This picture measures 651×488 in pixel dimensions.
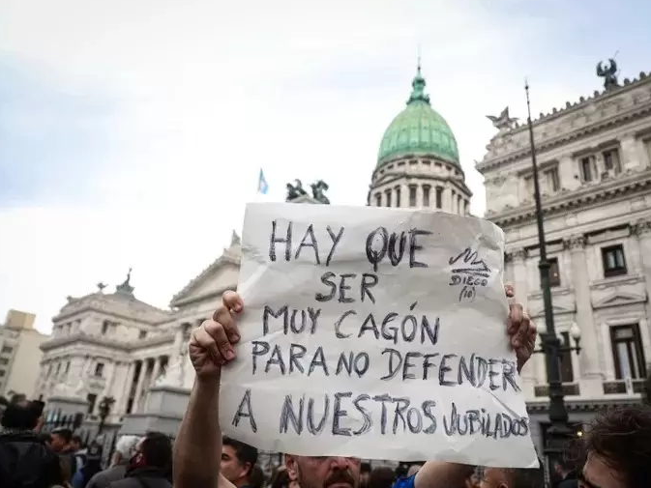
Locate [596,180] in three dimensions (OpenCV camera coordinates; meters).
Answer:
(12.53, -2.95, 21.04)

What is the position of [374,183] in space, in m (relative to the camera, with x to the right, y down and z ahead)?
(5.01, -6.15, 47.02)

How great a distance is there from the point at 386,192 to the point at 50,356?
54.9 meters

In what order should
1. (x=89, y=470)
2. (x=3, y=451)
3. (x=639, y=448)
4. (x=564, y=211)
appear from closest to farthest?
(x=639, y=448) < (x=3, y=451) < (x=89, y=470) < (x=564, y=211)

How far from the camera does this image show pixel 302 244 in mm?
2213

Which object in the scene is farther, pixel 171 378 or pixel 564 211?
pixel 171 378

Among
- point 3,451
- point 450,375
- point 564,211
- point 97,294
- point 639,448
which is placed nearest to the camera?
point 639,448

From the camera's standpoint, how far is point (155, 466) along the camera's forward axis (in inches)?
140

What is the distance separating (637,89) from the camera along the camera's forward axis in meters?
21.3

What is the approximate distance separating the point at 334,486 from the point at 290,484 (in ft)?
7.51

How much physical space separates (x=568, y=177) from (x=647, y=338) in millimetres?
8284

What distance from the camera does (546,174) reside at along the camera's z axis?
76.1 ft

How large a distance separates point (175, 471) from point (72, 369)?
69643 mm

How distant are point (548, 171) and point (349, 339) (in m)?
24.1

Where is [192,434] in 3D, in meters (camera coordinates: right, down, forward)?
(-0.50, 0.72, 1.78)

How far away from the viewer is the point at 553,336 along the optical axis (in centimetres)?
1038

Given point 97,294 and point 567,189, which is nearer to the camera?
point 567,189

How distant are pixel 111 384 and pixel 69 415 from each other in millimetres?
39882

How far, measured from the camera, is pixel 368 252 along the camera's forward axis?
2.23 m

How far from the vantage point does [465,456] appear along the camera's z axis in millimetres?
1937

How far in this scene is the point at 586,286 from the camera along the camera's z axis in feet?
64.3

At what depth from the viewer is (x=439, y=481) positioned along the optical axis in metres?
2.20
